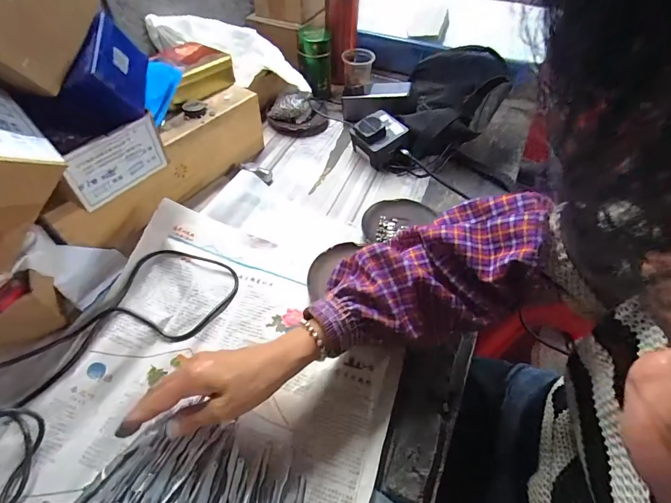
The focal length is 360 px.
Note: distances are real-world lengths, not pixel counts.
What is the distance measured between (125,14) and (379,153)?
0.426 meters

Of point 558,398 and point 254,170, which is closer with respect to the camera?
point 558,398

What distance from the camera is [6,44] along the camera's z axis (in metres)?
0.299

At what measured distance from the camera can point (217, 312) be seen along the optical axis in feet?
1.417

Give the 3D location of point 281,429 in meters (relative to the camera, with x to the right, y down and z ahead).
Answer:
(-0.053, 0.176, 0.353)

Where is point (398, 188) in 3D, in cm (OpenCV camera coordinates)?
(10.4, -10.4, 58.7)

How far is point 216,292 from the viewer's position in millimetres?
443

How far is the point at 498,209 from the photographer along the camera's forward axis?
1.010ft

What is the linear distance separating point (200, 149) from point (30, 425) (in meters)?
0.376

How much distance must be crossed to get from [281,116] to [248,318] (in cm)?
41.0

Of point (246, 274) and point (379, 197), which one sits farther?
point (379, 197)

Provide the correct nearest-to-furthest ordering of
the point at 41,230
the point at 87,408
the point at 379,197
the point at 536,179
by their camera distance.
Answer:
the point at 87,408 → the point at 41,230 → the point at 379,197 → the point at 536,179

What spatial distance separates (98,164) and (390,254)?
0.320m

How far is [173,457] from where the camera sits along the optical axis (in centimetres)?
33.1

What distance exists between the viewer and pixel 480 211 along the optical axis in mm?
321

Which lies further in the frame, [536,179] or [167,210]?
[536,179]

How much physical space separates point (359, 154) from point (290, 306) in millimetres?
319

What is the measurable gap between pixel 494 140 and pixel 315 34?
38.6cm

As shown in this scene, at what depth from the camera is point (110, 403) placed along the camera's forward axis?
14.36 inches

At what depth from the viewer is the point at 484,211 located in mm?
317

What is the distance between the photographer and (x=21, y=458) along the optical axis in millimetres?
323

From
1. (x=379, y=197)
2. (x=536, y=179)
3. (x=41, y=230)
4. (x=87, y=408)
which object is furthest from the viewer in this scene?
(x=536, y=179)

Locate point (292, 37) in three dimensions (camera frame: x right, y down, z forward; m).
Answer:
(-0.089, -0.447, 0.746)
